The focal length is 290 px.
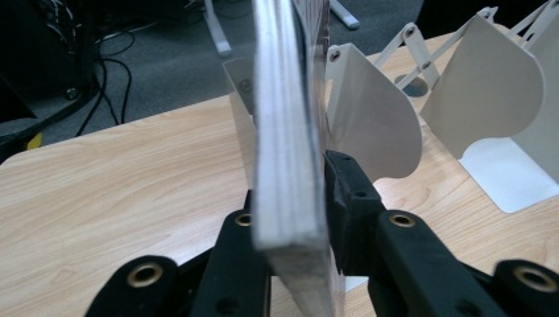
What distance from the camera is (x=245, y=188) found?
326 mm

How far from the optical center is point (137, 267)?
6.1cm

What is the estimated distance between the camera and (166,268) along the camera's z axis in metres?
0.061

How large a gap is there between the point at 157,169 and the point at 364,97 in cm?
25.0

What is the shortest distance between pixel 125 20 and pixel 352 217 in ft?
6.696

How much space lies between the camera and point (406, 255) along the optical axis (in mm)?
60

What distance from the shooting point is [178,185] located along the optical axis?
1.078 ft

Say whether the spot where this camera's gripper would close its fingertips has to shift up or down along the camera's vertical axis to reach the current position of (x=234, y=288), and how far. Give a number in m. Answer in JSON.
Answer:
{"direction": "down", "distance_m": 0.017}

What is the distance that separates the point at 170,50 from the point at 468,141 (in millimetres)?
1561

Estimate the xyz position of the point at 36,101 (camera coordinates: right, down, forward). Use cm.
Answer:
(-112.3, -26.7, 130.8)

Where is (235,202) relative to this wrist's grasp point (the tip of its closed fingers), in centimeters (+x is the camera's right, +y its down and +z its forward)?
(-5.9, 4.1, 20.2)

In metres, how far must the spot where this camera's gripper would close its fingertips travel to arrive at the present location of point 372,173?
0.164

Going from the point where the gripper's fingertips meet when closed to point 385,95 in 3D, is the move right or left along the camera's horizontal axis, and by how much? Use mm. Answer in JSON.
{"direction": "right", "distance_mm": 67}

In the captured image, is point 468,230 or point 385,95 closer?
point 385,95

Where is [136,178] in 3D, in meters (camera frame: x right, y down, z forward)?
(-0.168, 0.023, 0.334)

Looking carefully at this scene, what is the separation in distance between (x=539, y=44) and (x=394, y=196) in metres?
0.221

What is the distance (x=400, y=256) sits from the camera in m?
0.060

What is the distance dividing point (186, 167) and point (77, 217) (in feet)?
0.411

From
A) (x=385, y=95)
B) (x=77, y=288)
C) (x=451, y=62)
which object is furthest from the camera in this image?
(x=451, y=62)

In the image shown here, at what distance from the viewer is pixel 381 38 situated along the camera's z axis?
1577mm

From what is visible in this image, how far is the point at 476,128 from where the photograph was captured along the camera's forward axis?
28.6 centimetres

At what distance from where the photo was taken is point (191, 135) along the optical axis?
0.371m

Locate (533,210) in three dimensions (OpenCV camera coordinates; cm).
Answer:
(27.5, 5.6, 30.8)

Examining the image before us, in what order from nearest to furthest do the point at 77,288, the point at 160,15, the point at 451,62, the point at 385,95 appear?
the point at 385,95, the point at 77,288, the point at 451,62, the point at 160,15

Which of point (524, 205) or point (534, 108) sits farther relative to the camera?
point (524, 205)

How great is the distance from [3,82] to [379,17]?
1829 millimetres

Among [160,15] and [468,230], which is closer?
[468,230]
